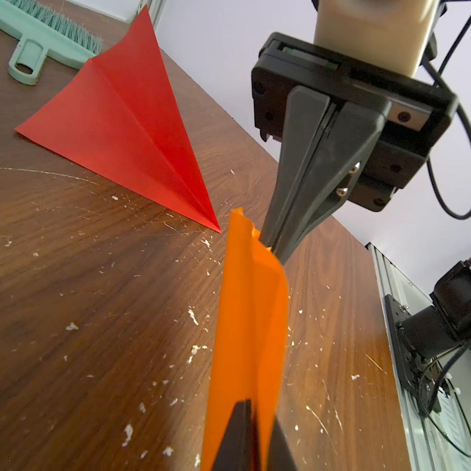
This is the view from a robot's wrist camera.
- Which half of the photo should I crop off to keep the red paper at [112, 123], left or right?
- right
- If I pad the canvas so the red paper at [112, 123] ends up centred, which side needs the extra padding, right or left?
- left
